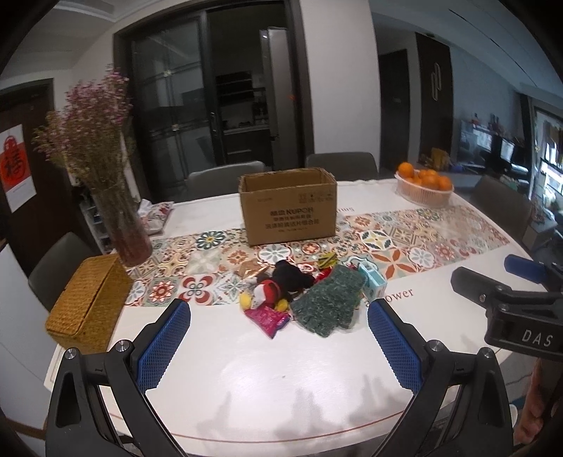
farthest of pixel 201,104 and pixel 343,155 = pixel 201,104
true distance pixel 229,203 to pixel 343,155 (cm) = 58
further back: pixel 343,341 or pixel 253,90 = pixel 253,90
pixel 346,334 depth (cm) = 34
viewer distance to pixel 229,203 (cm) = 83
